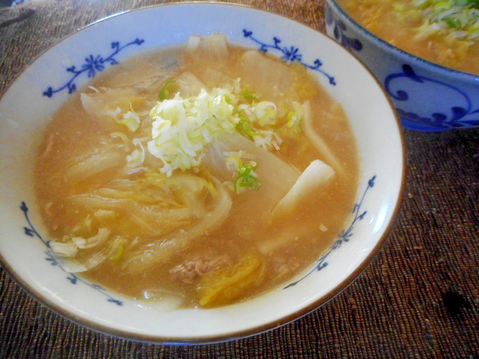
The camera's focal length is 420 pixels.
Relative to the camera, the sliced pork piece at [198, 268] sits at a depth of 0.195 meters.
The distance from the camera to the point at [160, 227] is 0.207 meters.
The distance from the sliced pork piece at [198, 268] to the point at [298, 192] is 0.064 meters.
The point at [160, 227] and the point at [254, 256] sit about 0.048 meters from each other.
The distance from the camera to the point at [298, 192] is 0.217 meters.
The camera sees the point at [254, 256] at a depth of 0.203 meters.
